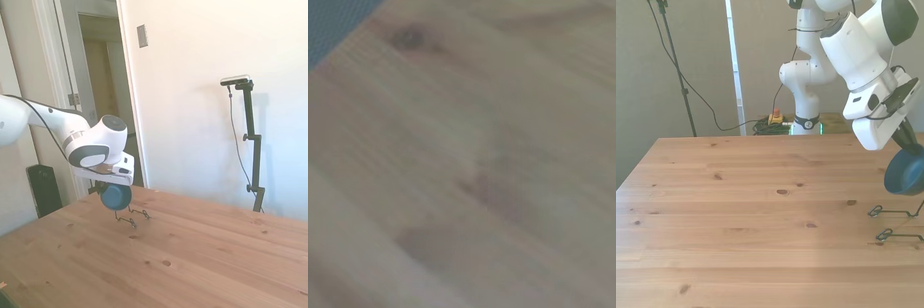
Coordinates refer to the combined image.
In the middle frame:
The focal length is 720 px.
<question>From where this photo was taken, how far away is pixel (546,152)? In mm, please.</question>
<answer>381 millimetres</answer>
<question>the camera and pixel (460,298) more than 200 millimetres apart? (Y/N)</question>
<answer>Y</answer>
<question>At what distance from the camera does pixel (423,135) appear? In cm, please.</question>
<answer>42.1 centimetres</answer>
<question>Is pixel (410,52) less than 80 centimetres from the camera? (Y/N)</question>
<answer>Y</answer>
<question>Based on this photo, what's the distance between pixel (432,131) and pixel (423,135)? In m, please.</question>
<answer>0.006 metres</answer>
